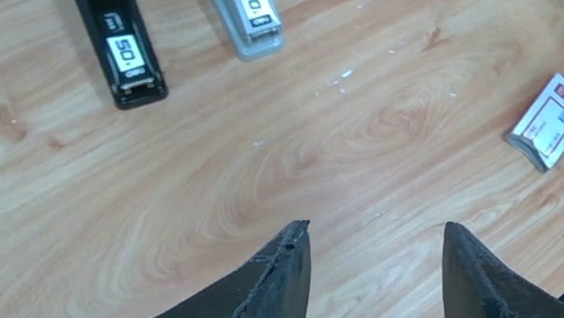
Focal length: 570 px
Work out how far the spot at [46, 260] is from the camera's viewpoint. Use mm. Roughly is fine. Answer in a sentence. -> In this image, the depth of the spot at [46, 260] is roughly 340 millimetres.
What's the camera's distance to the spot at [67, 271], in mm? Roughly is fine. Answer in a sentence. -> The estimated depth of the spot at [67, 271] from the camera is 340 millimetres.
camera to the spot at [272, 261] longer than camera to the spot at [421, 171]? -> No.
